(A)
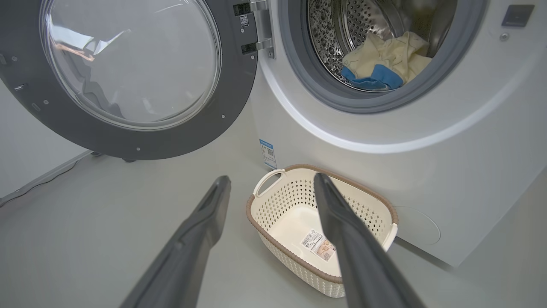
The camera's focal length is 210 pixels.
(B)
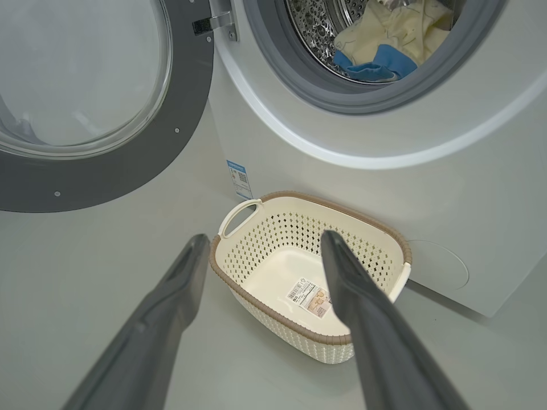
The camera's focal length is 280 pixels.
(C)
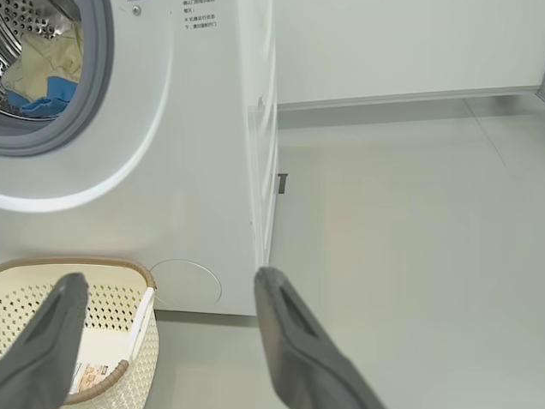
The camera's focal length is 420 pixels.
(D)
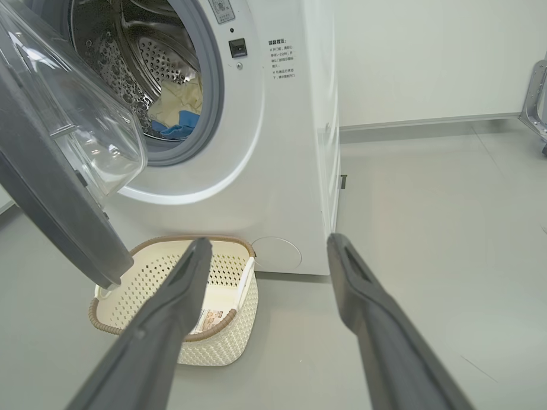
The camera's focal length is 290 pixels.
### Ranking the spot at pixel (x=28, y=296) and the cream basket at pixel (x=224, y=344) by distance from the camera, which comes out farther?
the spot at pixel (x=28, y=296)

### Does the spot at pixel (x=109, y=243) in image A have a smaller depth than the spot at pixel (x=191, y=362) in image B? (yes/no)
no

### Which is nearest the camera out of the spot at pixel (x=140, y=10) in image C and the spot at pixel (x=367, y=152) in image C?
the spot at pixel (x=140, y=10) in image C

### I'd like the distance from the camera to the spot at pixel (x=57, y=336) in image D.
661 mm

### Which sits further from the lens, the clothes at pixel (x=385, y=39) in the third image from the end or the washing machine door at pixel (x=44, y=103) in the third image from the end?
the clothes

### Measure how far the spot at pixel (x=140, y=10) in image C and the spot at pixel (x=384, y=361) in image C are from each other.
524 mm

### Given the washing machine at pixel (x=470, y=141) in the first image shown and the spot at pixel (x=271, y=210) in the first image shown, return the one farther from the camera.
the spot at pixel (x=271, y=210) in the first image shown

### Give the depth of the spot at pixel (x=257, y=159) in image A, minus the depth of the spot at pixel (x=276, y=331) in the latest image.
282 mm

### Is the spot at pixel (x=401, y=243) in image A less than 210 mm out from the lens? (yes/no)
no

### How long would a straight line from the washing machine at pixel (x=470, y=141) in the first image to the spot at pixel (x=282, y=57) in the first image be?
381 mm

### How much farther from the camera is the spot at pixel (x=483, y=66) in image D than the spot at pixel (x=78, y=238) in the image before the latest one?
323 mm

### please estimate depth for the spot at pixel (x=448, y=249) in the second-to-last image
785 mm

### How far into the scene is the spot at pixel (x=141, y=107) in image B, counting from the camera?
439 mm

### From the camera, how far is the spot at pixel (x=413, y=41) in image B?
425 mm

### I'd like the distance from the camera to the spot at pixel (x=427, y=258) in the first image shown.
471 mm

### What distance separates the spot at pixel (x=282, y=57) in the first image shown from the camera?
482 mm

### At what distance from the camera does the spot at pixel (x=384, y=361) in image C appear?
602 mm

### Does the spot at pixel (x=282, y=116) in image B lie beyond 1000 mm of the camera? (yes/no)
no

